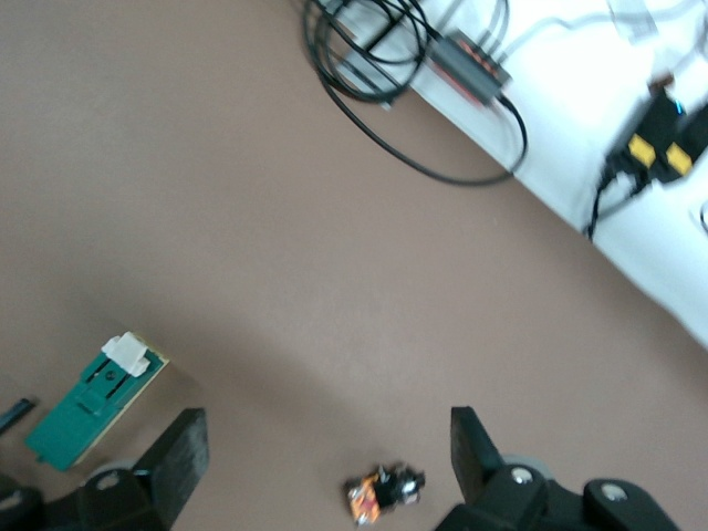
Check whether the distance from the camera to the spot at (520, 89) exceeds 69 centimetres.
nope
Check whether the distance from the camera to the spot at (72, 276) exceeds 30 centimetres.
yep
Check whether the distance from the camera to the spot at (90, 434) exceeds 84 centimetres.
nope
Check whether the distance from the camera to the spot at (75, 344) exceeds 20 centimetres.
yep
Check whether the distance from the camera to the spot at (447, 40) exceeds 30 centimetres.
yep
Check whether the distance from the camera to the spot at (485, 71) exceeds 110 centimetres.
nope
